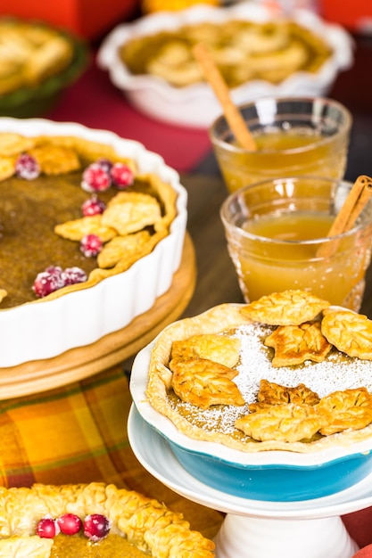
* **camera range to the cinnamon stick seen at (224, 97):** 90.5 centimeters.
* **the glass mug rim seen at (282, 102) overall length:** 9.5 centimeters.
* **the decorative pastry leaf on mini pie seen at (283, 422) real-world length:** 4.6 centimeters.
